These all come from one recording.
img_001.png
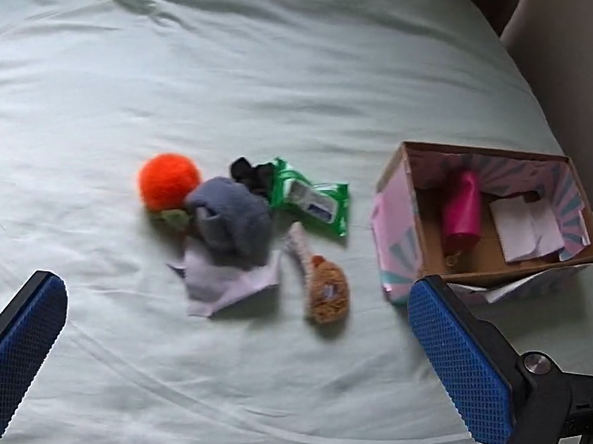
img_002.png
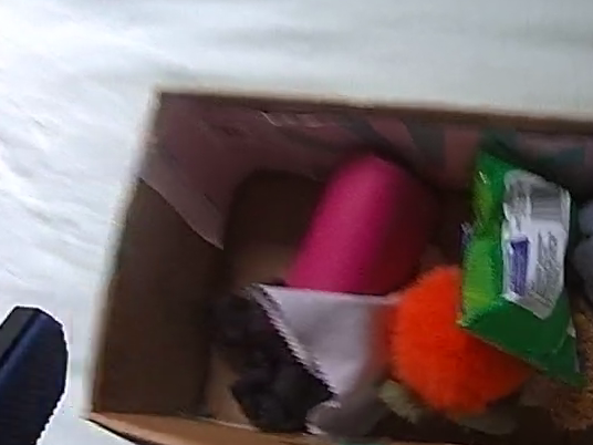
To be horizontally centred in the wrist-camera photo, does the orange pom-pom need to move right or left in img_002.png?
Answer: Left
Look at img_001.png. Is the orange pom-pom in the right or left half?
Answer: Left
